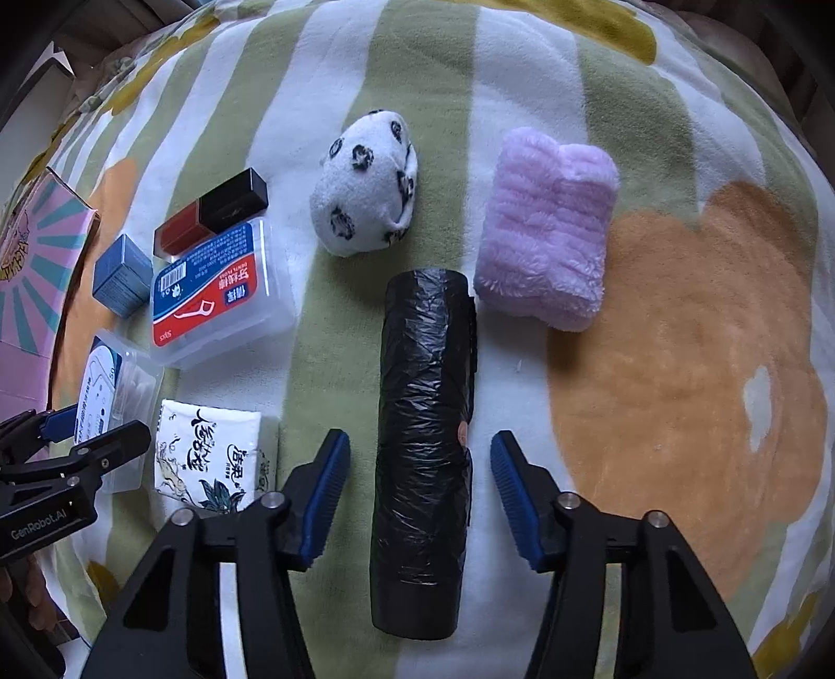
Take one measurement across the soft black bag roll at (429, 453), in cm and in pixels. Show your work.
Real size ≈ 3.2 cm
Edge pixels: (377, 451), (469, 456)
Apparent size = sqrt((469 - 377)^2 + (456 - 451)^2) = 92 px
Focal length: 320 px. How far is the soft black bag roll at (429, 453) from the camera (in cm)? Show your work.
Distance = focal length * real size / apparent size = 320 * 3.2 / 92 = 11.1 cm
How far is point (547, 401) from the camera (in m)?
0.128
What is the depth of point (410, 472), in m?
0.101
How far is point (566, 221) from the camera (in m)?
0.108
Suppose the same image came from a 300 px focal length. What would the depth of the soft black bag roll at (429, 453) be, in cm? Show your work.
Distance = focal length * real size / apparent size = 300 * 3.2 / 92 = 10.4 cm
